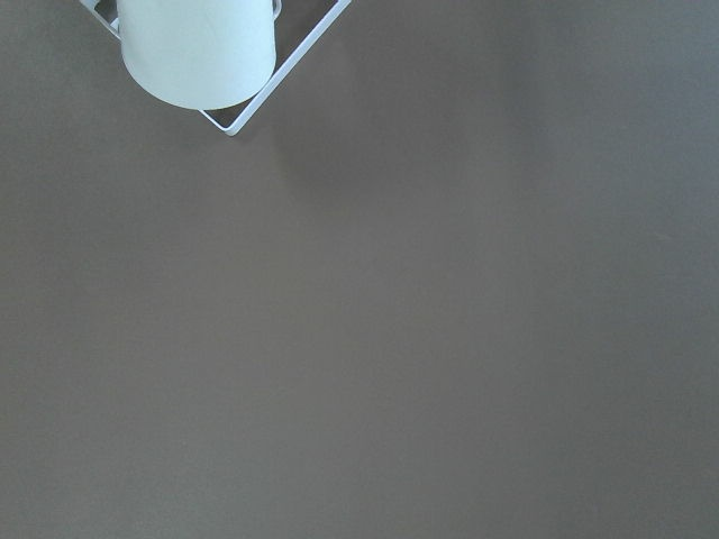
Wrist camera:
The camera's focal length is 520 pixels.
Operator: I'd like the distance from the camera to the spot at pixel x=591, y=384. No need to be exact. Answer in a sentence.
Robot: From the lens, the spot at pixel x=591, y=384 is about 35 cm away.
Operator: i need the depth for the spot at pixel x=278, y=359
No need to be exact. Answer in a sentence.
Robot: The camera's distance to the spot at pixel x=278, y=359 comes out to 35 cm.
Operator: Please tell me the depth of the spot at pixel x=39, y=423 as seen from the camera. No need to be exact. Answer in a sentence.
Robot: The camera is separated from the spot at pixel x=39, y=423 by 35 cm.
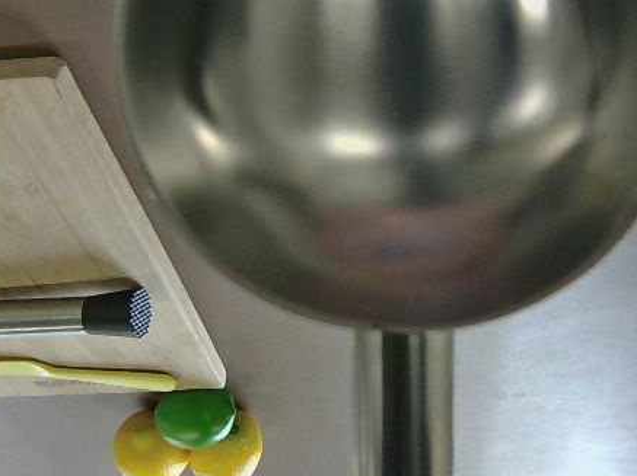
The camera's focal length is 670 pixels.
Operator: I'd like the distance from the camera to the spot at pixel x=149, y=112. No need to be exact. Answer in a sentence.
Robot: From the lens, the spot at pixel x=149, y=112 is about 13 cm away.
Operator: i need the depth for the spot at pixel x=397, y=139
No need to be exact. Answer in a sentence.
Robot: The camera's distance to the spot at pixel x=397, y=139 comes out to 12 cm.
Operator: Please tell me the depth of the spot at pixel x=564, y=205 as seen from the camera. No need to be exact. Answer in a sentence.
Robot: The camera is separated from the spot at pixel x=564, y=205 by 13 cm.
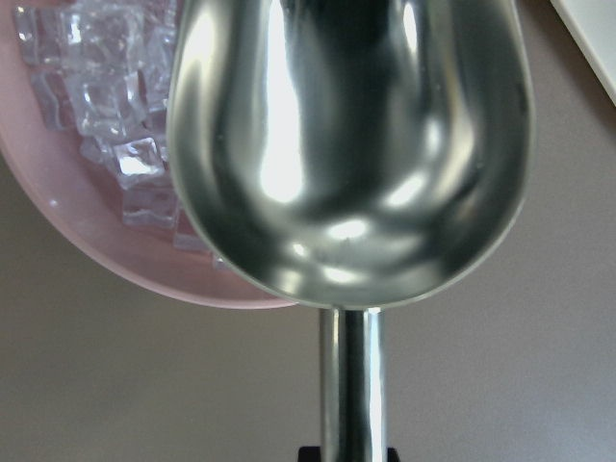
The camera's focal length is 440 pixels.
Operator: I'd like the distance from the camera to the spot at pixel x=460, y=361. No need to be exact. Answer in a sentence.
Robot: From the lens, the spot at pixel x=460, y=361 is about 30 cm away.
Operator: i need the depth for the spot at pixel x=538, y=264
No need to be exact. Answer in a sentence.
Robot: The camera's distance to the spot at pixel x=538, y=264 comes out to 30 cm.
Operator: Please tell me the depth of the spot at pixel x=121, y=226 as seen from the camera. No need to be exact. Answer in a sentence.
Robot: The camera is separated from the spot at pixel x=121, y=226 by 19 cm.
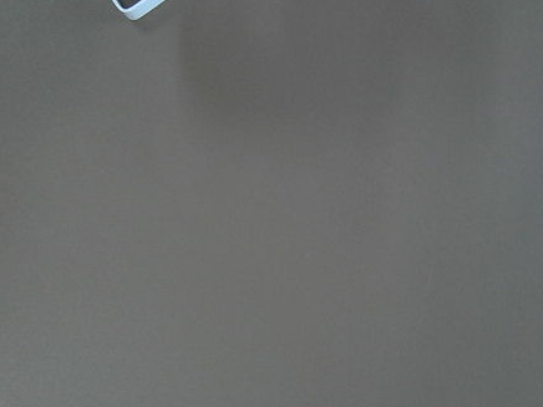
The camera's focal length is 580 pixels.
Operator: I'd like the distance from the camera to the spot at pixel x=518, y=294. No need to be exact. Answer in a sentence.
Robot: From the lens, the spot at pixel x=518, y=294 is about 32 cm away.
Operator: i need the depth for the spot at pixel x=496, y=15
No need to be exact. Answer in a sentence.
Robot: The camera's distance to the spot at pixel x=496, y=15 comes out to 32 cm.
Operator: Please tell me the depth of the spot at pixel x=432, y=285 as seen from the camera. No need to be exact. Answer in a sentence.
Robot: The camera is separated from the spot at pixel x=432, y=285 by 32 cm.
